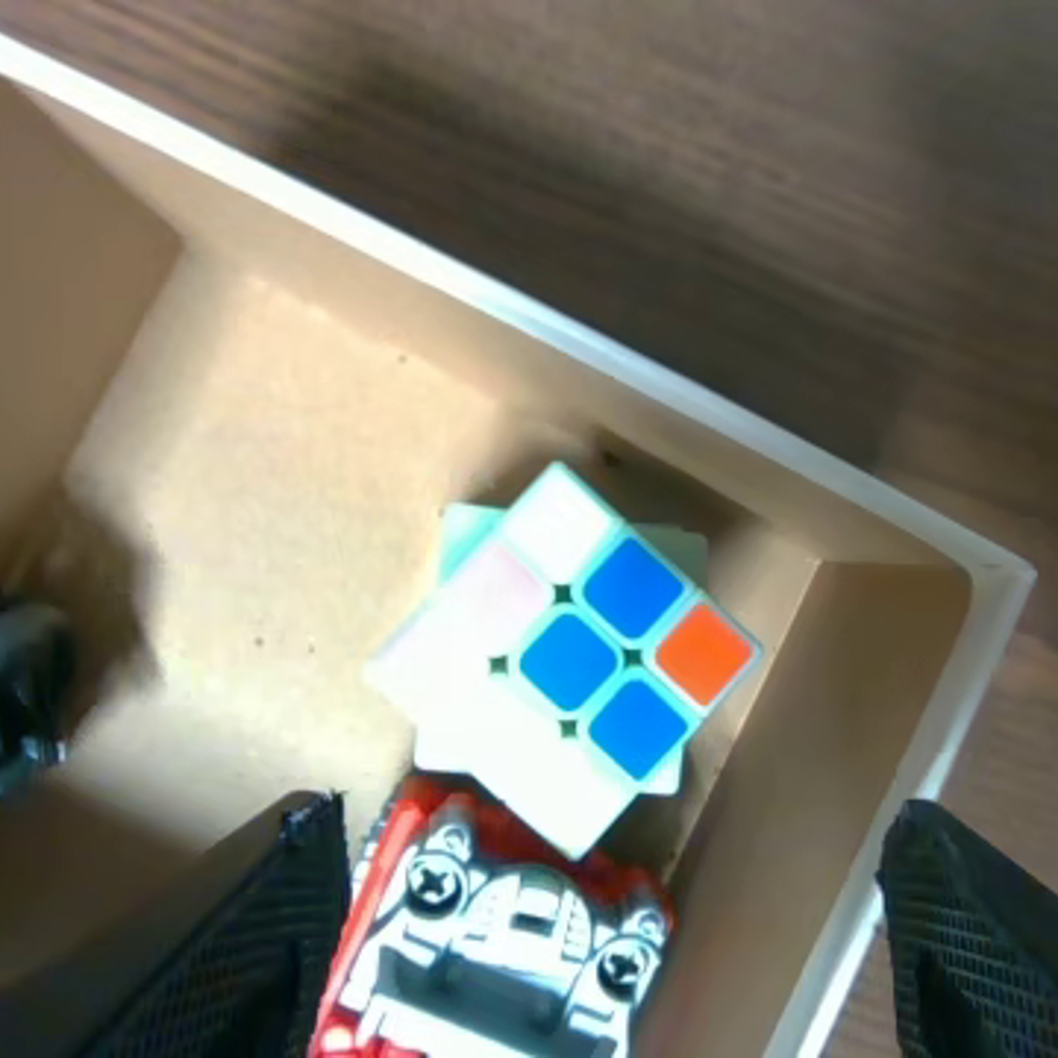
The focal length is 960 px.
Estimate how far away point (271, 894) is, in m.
0.08
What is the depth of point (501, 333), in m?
0.15
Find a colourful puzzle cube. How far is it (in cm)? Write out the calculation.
Position in the image: (565, 659)
Edge pixels: (484, 782), (637, 528)
Apparent span = √((637 - 484)² + (782 - 528)²) = 297 px
True span ≈ 5.7 cm
Distance = focal length × true span / apparent span = 960 × 5.7 / 297 = 18.4 cm
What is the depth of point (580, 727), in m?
0.18
